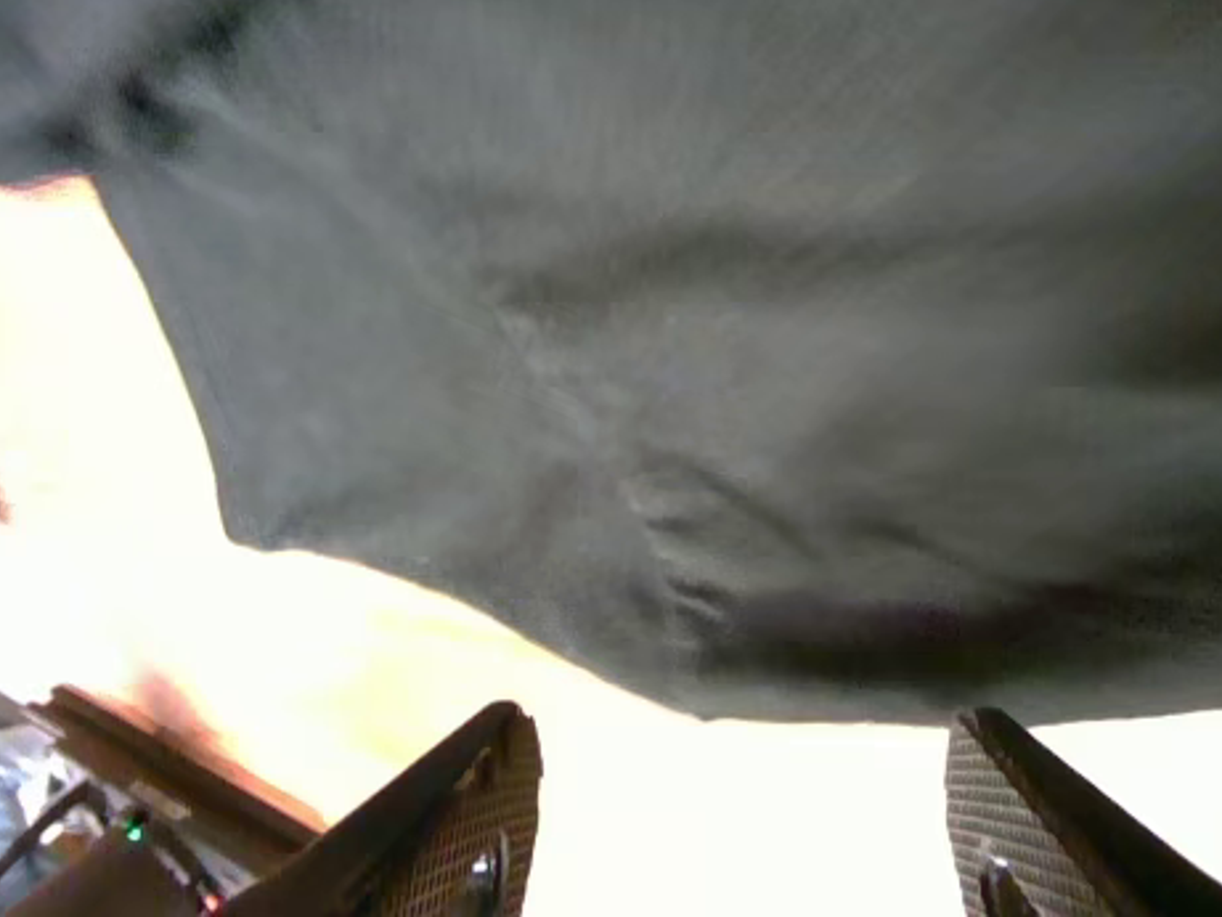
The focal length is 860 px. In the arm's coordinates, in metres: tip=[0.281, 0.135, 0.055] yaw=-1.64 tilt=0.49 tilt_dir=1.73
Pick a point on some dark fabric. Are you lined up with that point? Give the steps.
Dark fabric: pixel (926, 337)
Where the gripper would land: (920, 468)
Offset right in the picture ≈ -0.002 m
Offset up in the picture ≈ 0.023 m
Picture right, in the arm's axes = (cos(yaw), sin(yaw)) = (cos(-1.64), sin(-1.64)) = (-0.069, -0.998)
Picture up, in the arm's axes = (-sin(yaw), cos(yaw)) = (0.998, -0.069)
Move = offset right * picture right + offset up * picture up = -0.002 * (-0.069, -0.998) + 0.023 * (0.998, -0.069) = (0.023, 0.000) m
New position = tip + move = (0.281, 0.135) + (0.023, 0.000) = (0.304, 0.135) m
Length of the move = sqrt(0.023^2 + 0.000^2) = 0.023 m
Lined up (within 0.02 m)? 0.023 >= 0.02, so no
